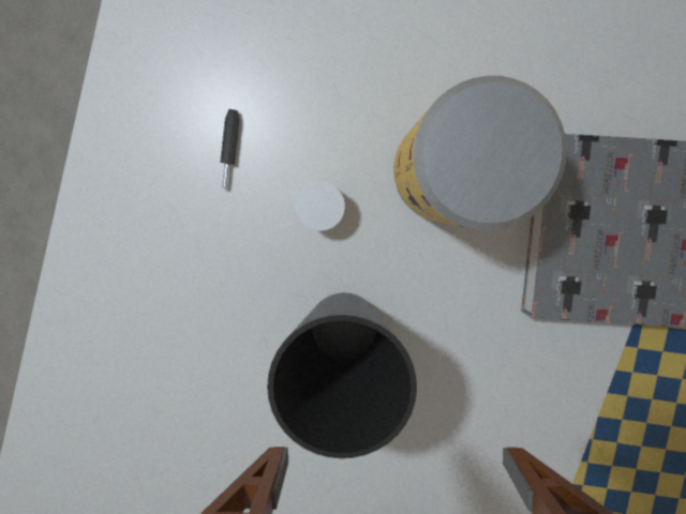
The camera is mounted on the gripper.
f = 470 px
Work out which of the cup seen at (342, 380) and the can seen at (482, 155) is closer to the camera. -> the can
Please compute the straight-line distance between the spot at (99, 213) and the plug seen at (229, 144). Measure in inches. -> ~4.3 inches
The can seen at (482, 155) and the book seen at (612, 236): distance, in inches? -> ~6.0 inches
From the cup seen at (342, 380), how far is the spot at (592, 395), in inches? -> ~7.5 inches
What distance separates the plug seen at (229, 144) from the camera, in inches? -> ~12.7 inches
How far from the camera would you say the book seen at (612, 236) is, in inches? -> ~12.4 inches
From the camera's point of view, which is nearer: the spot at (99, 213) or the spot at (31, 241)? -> the spot at (99, 213)
